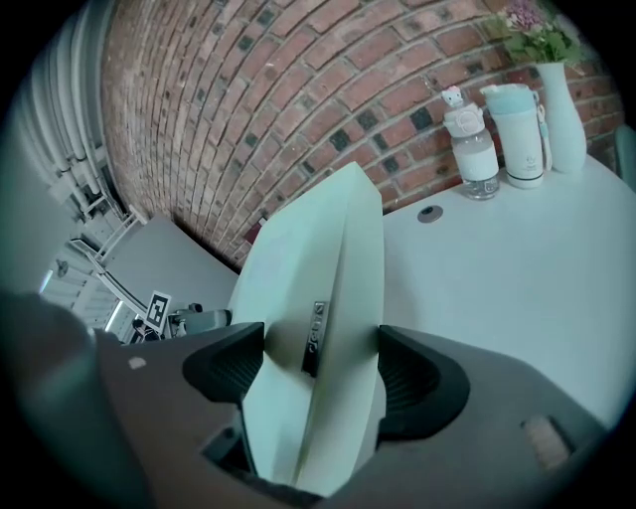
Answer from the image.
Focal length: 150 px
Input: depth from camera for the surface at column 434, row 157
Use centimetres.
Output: 25.9 centimetres
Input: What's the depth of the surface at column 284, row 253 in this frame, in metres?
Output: 0.113 metres
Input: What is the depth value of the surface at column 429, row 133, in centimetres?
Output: 22.8 centimetres
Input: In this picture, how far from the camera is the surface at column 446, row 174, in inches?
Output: 10.8 inches
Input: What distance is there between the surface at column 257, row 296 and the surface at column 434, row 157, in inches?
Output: 16.7 inches
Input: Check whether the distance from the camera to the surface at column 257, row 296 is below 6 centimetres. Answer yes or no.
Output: no
